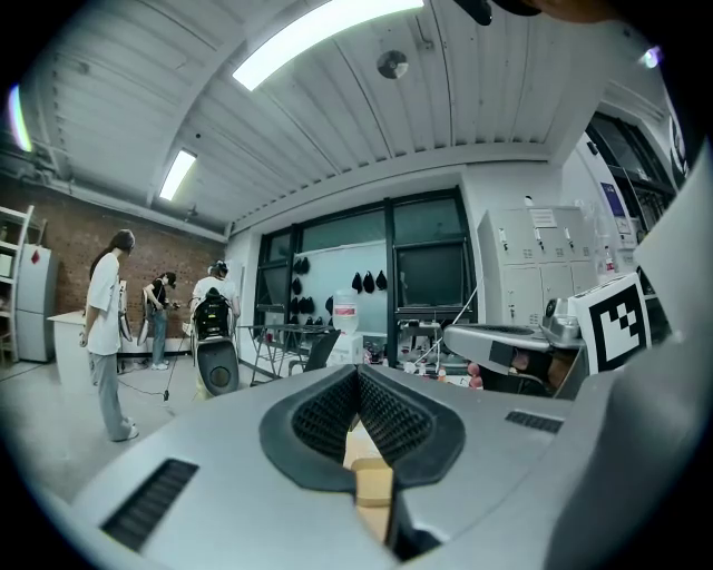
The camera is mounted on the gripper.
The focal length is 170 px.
### I want to know how far the spot at (362, 198) is from the camera. In centimeters, please.
258

### Which of the spot at (429, 246) or the spot at (264, 279) is the shorter distance from the camera?
spot at (429, 246)

### Distance, the spot at (414, 214) to the spot at (362, 198)? In centimeters, please.
88

### Judge whether the spot at (380, 186) lies more than 100 cm away from the camera.
Yes.

### If you measured straight from the spot at (264, 279) to the spot at (429, 246) with a ruler, what would you get? In centimeters, please.
346

### How much farther than the spot at (414, 214) is the spot at (316, 291) from the camera? In centimeters, please.
43

### What's the z-distance of the spot at (458, 264) from the camera? In centimeters, please.
209

